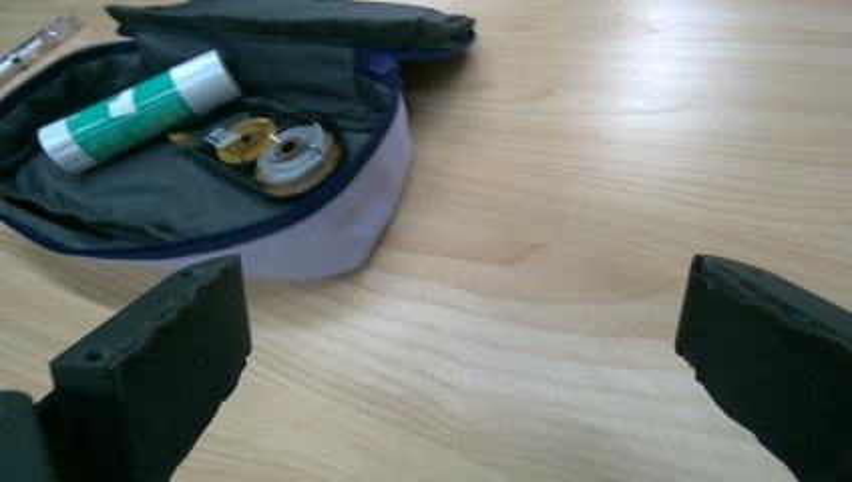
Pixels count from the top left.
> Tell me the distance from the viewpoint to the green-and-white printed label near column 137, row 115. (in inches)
8.6
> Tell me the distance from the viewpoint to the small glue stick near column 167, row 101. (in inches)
8.6
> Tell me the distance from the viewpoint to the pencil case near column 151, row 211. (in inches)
8.1
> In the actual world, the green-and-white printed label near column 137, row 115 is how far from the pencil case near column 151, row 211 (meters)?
0.054
